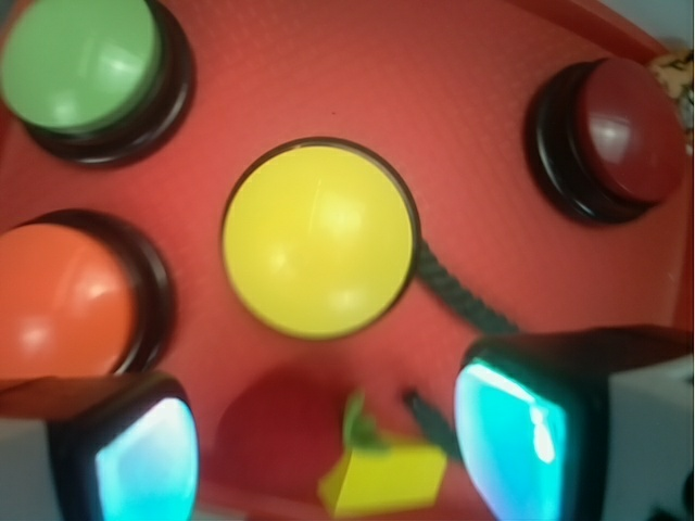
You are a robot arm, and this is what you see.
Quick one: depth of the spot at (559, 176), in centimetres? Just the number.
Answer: 16.7
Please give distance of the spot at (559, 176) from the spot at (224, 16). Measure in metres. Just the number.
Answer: 0.180
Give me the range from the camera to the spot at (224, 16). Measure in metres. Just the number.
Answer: 0.167
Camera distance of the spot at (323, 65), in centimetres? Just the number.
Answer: 17.2
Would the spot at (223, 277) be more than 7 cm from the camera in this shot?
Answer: Yes.
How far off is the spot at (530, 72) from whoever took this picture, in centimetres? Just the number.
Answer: 18.2
